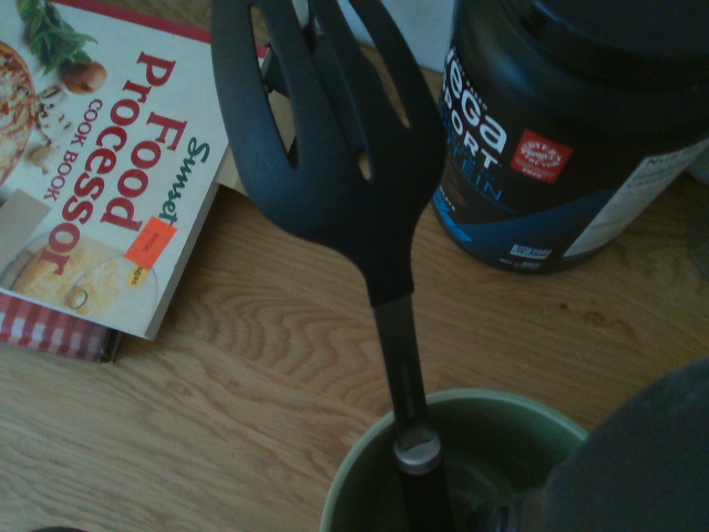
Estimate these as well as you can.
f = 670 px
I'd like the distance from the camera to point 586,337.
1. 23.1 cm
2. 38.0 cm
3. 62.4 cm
2
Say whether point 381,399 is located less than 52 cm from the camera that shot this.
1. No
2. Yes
2
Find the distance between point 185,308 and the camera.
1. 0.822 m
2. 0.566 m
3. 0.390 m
3
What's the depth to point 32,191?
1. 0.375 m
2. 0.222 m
1
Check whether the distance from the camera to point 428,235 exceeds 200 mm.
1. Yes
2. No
1
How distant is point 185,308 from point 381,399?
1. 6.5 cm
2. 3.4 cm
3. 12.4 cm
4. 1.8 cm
3
